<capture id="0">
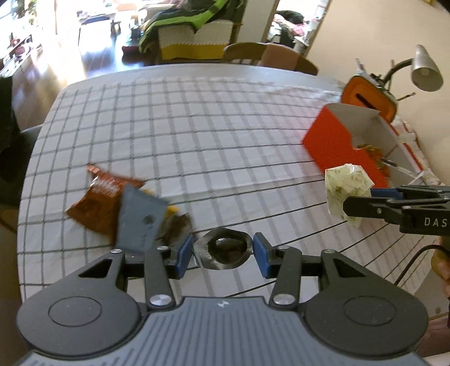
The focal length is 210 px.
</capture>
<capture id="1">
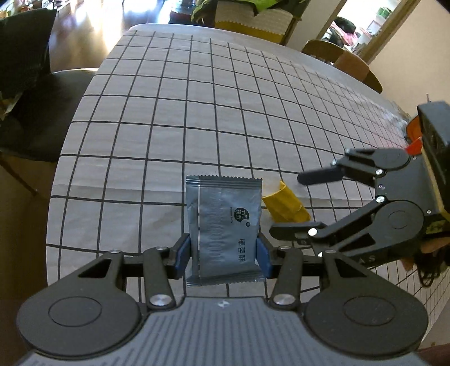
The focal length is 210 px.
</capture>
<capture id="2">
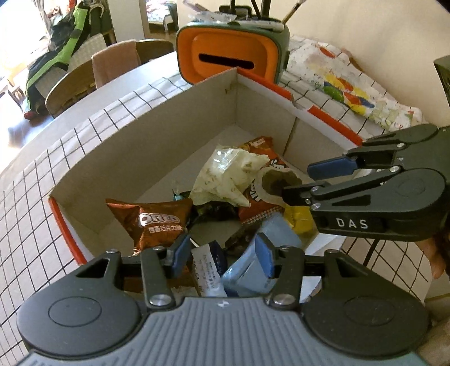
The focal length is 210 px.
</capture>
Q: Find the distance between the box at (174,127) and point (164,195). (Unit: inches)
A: 3.5 in
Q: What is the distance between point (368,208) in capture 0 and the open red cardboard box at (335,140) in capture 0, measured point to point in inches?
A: 9.3 in
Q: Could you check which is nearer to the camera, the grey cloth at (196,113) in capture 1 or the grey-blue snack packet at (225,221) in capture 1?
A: The grey-blue snack packet
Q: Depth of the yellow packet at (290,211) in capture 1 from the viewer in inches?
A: 8.1 in
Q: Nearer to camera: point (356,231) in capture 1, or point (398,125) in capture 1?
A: Point (356,231) in capture 1
